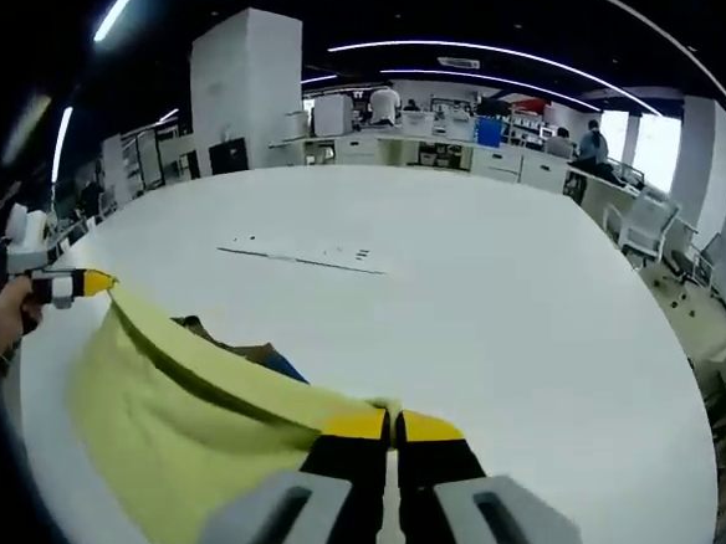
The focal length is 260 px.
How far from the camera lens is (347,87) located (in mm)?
5267

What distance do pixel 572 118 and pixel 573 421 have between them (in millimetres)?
6556

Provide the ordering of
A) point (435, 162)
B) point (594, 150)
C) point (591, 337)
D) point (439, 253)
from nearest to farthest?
point (591, 337) → point (439, 253) → point (594, 150) → point (435, 162)

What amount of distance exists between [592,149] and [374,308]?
4.473 m

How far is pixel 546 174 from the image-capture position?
62.11 inches

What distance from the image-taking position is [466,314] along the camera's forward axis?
0.238 metres

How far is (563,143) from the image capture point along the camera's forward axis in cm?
271.9

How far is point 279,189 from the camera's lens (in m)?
0.668

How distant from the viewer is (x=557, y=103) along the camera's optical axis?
367.7cm

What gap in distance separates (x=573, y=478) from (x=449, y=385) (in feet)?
0.412

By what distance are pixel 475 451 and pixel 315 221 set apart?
0.407 m

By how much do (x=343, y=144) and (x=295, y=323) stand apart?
212.3 centimetres

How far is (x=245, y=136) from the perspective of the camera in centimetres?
222.4

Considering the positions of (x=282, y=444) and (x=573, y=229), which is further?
(x=573, y=229)

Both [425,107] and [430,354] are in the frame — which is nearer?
[430,354]

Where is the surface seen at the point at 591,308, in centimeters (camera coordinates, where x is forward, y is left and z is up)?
(22.4, -27.2, -4.0)

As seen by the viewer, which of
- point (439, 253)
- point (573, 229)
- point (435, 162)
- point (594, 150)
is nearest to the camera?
point (439, 253)

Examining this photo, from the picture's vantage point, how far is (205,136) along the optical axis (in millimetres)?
2322

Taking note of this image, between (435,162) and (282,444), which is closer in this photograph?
(282,444)

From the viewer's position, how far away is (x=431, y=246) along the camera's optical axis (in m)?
0.356

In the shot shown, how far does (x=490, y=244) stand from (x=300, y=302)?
0.922ft

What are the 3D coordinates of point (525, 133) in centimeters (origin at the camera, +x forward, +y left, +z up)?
(424.8, -334.6, 306.3)

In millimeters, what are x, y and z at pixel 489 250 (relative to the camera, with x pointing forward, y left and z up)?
(343, -179, 33)
